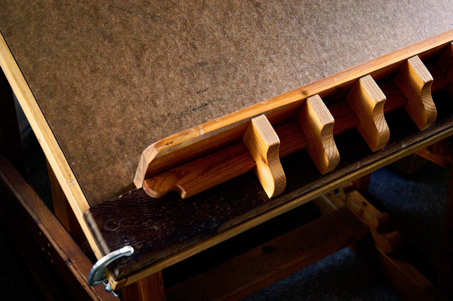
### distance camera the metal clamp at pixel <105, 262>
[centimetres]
Roughly 64.8 cm.

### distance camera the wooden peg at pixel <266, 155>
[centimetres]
Roughly 68.3 cm.

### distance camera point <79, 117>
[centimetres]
Roughly 72.9 cm.

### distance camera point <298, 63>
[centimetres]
Roughly 84.3 cm.

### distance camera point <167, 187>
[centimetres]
Roughly 69.2 cm.

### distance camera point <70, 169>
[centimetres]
Roughly 70.0 cm.

